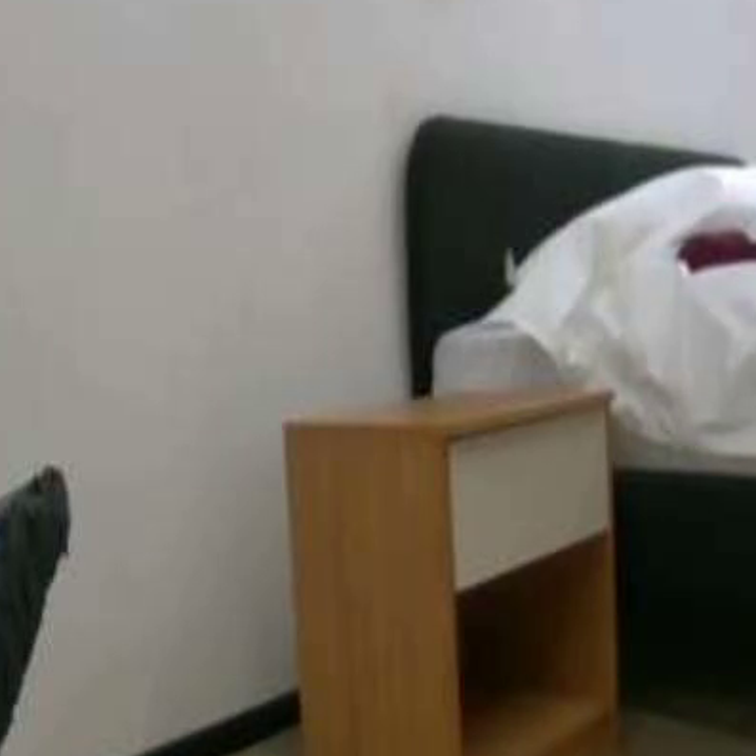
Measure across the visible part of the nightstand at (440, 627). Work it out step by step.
True size ≈ 49.4 cm
Edges: (298, 634), (613, 619)
Size in pixels = √((613 - 298)² + (634 - 619)²) = 315 px
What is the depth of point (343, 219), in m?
1.74
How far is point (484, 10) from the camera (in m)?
1.96
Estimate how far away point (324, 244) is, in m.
1.71
